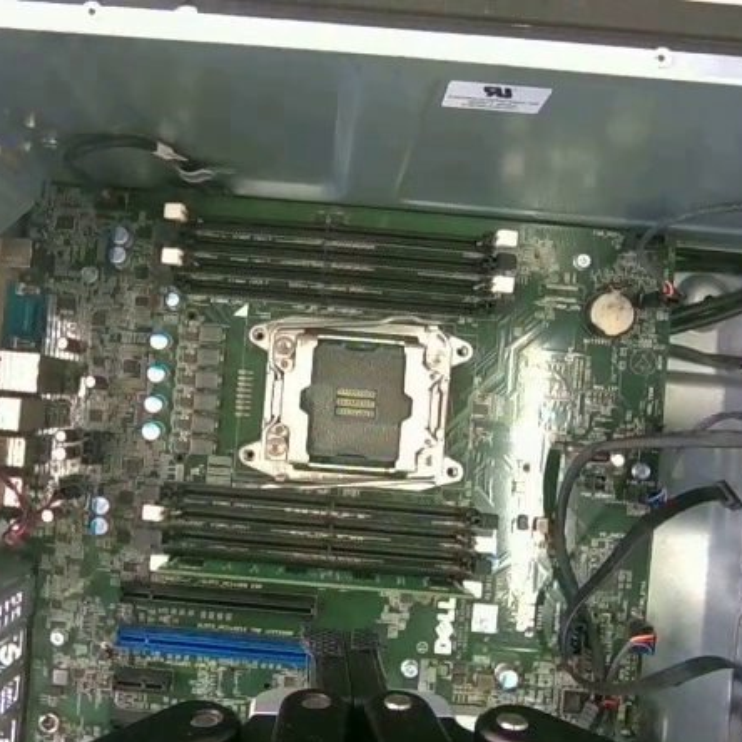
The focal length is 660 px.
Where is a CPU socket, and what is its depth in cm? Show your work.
Pixel: (356, 391)
Edge pixels: (264, 394), (447, 409)
Size in pixels = sqrt((447 - 264)^2 + (409 - 394)^2) = 184 px
Physical size ≈ 8.4 cm
Distance from the camera = focal length * physical size / size in pixels = 660 * 8.4 / 184 = 30.1 cm
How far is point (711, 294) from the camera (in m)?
0.321
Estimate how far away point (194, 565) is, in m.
0.285
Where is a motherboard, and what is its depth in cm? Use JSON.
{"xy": [286, 421], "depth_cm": 30.0}
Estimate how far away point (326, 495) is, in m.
0.304
